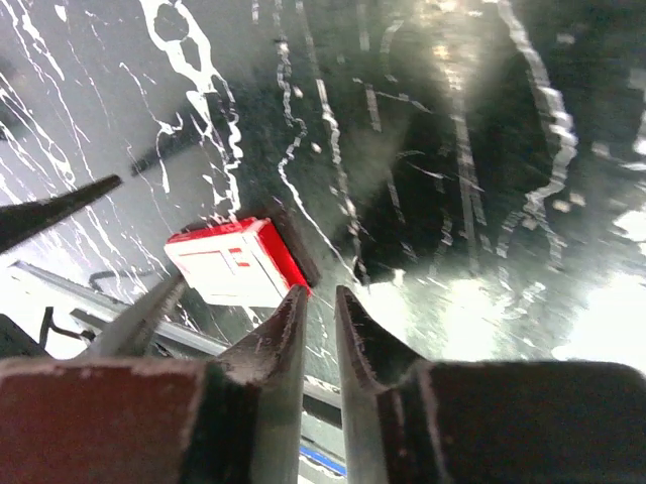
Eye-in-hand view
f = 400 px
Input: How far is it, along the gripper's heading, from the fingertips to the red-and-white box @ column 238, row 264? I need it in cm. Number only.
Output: 2.2
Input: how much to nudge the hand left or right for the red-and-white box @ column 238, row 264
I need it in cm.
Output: 3.6 left
